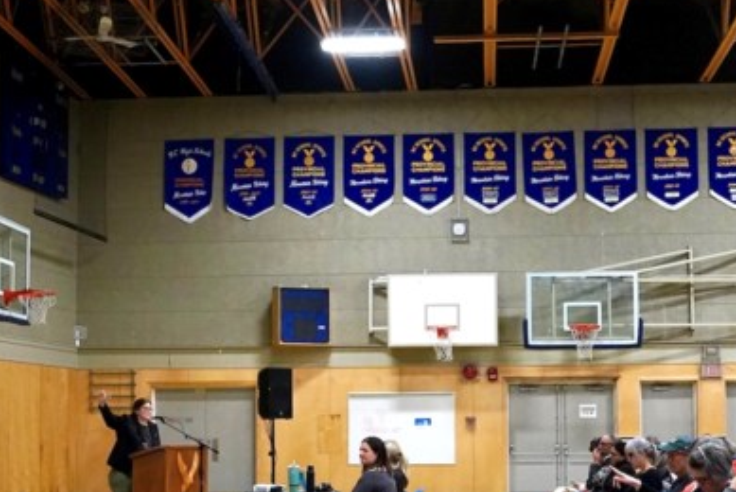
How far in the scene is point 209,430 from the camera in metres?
20.0

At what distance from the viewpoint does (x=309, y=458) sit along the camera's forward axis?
64.1 feet

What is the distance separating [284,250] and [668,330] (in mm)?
6278

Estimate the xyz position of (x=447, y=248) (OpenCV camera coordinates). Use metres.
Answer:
(1.28, 0.06, 19.80)

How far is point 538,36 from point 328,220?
192 inches

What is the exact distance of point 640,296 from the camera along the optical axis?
19451mm

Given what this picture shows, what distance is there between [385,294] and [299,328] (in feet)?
4.86

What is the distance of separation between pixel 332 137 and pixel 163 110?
2849 mm

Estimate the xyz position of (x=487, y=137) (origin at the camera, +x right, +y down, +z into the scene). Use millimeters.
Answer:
(1929, -1745, 20027)

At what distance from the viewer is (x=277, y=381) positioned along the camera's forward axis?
12.5 m

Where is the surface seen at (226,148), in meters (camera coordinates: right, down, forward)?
(-2.35, -1.59, 20.30)

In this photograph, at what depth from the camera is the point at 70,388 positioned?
19.7 metres

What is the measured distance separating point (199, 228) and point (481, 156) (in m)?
4.76

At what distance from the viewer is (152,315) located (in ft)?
65.9

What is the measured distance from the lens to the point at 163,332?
20033 millimetres

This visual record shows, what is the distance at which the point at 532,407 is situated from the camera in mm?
19611

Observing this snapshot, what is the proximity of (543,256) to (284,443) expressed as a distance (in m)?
5.17

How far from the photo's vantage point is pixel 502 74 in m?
19.8
